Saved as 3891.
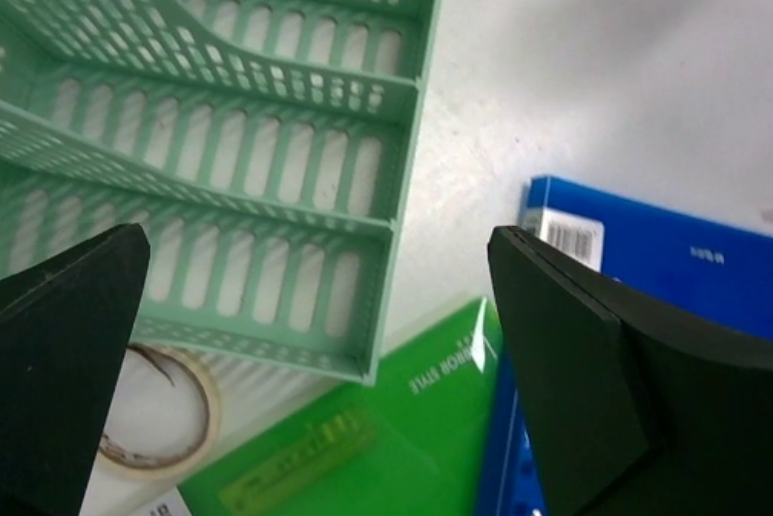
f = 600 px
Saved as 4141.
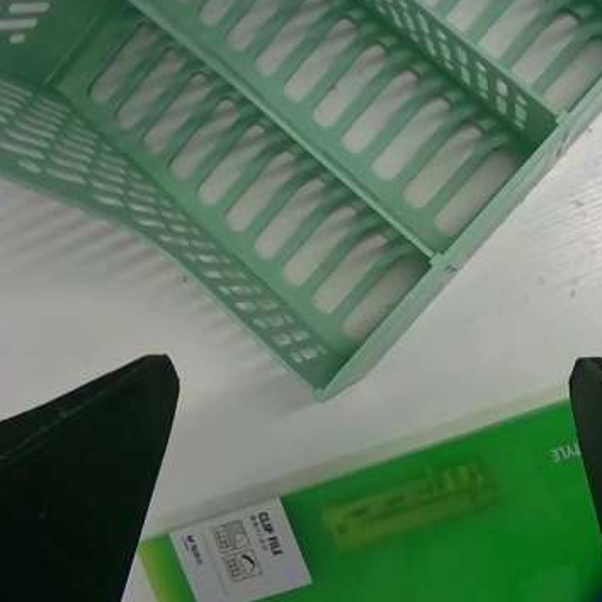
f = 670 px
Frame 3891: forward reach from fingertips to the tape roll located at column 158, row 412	3.8 cm
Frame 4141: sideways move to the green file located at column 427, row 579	right: 2.2 cm
